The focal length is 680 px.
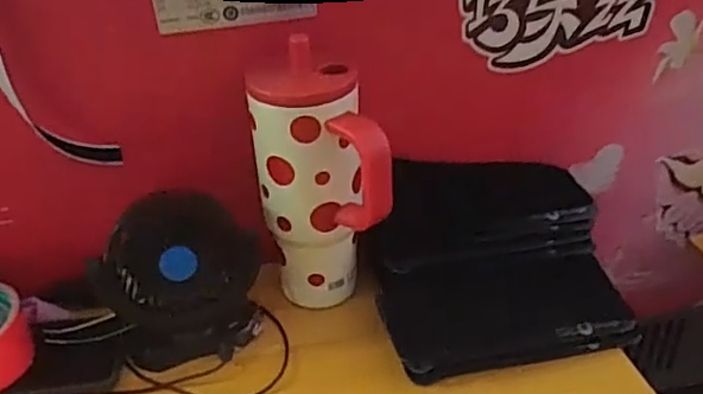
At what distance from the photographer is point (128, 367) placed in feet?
1.831

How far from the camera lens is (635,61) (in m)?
0.629

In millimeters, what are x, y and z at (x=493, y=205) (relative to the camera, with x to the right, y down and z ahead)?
(149, 9, 716)

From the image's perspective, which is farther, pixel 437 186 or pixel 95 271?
pixel 437 186

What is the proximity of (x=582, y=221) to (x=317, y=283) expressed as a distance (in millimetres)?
245

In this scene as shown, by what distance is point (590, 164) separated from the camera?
69.4 centimetres

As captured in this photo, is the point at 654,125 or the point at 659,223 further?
the point at 659,223

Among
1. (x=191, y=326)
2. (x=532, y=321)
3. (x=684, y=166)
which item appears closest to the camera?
(x=191, y=326)

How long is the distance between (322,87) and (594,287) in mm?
304

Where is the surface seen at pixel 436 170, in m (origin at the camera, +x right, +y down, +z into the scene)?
(0.092, -0.029, 0.736)

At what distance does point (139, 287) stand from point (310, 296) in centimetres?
14.4

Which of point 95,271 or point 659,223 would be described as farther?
point 659,223

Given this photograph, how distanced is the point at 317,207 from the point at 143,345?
18.6cm

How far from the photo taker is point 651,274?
0.794m

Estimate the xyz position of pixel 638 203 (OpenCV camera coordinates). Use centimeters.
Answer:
(30.8, 0.7, 73.4)

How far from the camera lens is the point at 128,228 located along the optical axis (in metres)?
0.531

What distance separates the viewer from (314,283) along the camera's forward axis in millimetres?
592

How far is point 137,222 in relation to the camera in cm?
53.2

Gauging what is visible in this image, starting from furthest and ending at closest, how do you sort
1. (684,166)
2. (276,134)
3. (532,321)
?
(684,166) > (532,321) > (276,134)

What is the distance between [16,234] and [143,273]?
15.1cm

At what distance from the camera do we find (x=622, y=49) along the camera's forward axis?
2.039 feet

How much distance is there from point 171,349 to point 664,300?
57.4cm

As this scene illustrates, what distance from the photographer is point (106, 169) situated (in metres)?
0.569
